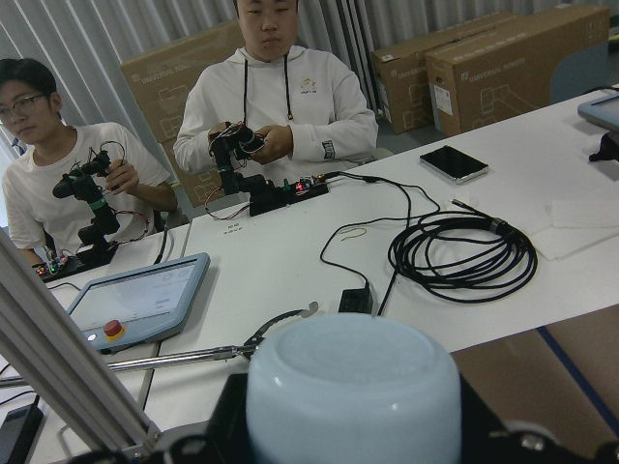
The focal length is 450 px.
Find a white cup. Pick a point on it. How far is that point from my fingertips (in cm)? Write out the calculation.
Where the fingertips would meet: at (344, 393), depth ≈ 16.0 cm
White cup: at (360, 389), depth ≈ 10.3 cm
Ahead = object depth - fingertip depth = 10.3 - 16.0 = -5.7 cm
Right of the fingertips ≈ -0.1 cm
Down from the fingertips ≈ -2.2 cm
Straight-line distance = sqrt(ahead^2 + right^2 + down^2) = sqrt((-5.7)^2 + (-0.1)^2 + (-2.2)^2) = 6.1 cm
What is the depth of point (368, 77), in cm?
319.9
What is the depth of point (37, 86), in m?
1.260
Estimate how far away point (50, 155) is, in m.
1.358
